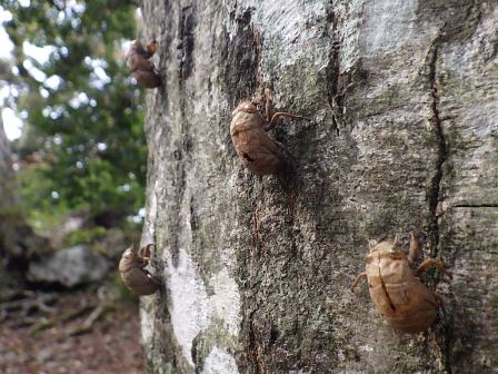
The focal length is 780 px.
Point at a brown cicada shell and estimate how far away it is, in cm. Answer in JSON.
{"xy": [400, 286], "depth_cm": 24.1}
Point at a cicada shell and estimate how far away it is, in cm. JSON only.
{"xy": [138, 271], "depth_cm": 36.4}
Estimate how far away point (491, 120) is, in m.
0.234
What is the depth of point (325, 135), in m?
0.267
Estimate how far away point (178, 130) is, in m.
0.346
